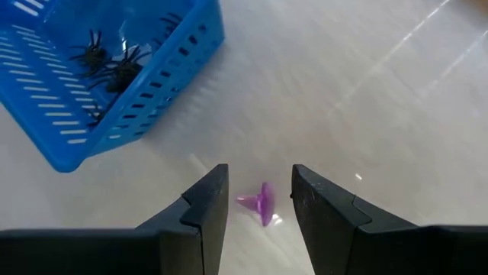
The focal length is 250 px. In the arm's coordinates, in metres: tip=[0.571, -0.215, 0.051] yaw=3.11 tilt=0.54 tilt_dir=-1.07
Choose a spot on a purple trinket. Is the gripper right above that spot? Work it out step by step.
Purple trinket: pixel (260, 203)
Where the gripper would land: (280, 174)
Error right in the image ≈ -0.011 m
Error up in the image ≈ -0.017 m
Image right, in the arm's axes = (cos(yaw), sin(yaw)) = (cos(3.11), sin(3.11)) = (-1.000, 0.032)
Image up, in the arm's axes = (-sin(yaw), cos(yaw)) = (-0.032, -1.000)
Move = error right × image right + error up × image up = -0.011 × (-1.000, 0.032) + (-0.017) × (-0.032, -1.000) = (0.012, 0.017) m
Target = tip + move = (0.571, -0.215) + (0.012, 0.017) = (0.583, -0.198) m
Distance to move = √(0.012² + 0.017²) = 0.021 m
Lined up (within 0.02 m)? 0.021 ≥ 0.02, so no
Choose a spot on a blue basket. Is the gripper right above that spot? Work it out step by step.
Blue basket: pixel (164, 72)
Where the gripper would land: (280, 174)
Error right in the image ≈ -0.047 m
Error up in the image ≈ 0.050 m
Image right, in the arm's axes = (cos(yaw), sin(yaw)) = (cos(3.11), sin(3.11)) = (-1.000, 0.032)
Image up, in the arm's axes = (-sin(yaw), cos(yaw)) = (-0.032, -1.000)
Move = error right × image right + error up × image up = -0.047 × (-1.000, 0.032) + 0.050 × (-0.032, -1.000) = (0.045, -0.052) m
Target = tip + move = (0.571, -0.215) + (0.045, -0.052) = (0.616, -0.267) m
Distance to move = √(0.045² + (-0.052)²) = 0.069 m
Lined up (within 0.02 m)? 0.069 ≥ 0.02, so no
